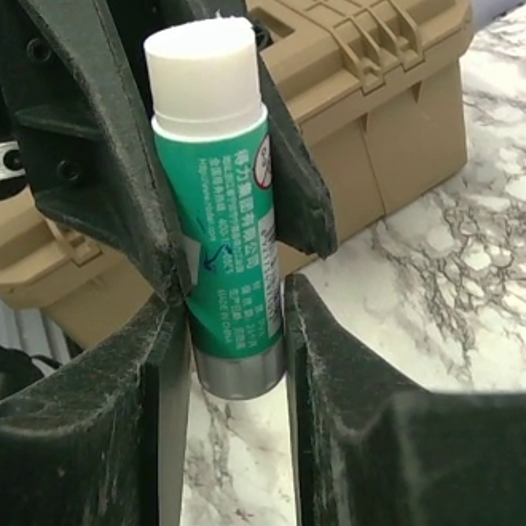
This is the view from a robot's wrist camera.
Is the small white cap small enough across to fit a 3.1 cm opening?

yes

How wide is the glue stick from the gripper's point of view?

1.6 cm

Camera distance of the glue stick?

9.8 cm

